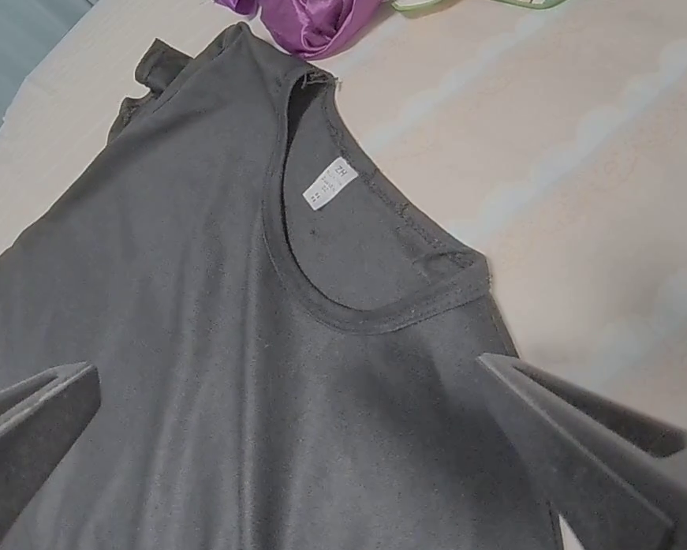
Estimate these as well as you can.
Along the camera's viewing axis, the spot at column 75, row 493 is 0.23 metres out.
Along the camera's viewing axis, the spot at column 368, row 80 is 0.24 metres out.
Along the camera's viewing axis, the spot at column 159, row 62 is 0.34 metres out.
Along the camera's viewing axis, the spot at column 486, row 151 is 0.19 metres out.
